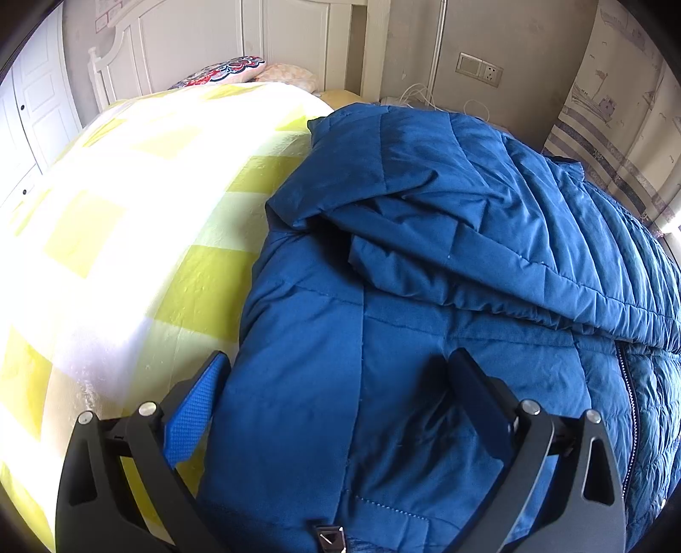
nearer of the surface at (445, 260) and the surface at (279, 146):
the surface at (445, 260)
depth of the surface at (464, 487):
0.070 metres
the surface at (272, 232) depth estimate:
0.130 metres
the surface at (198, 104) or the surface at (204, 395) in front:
the surface at (204, 395)
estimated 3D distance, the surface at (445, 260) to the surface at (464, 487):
0.094 metres
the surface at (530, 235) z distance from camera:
0.101 metres
